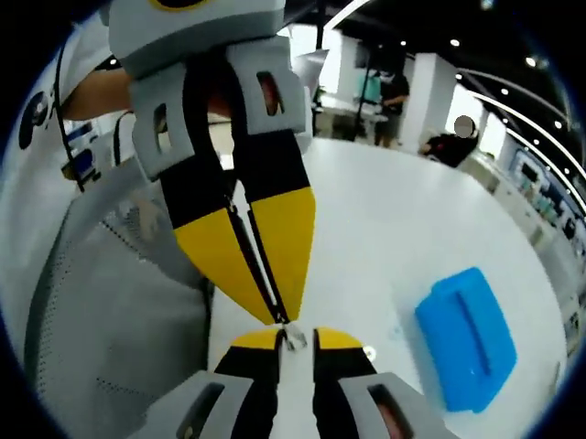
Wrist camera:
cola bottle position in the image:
No cola bottle in view.
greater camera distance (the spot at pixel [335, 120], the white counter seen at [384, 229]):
The spot at pixel [335, 120].
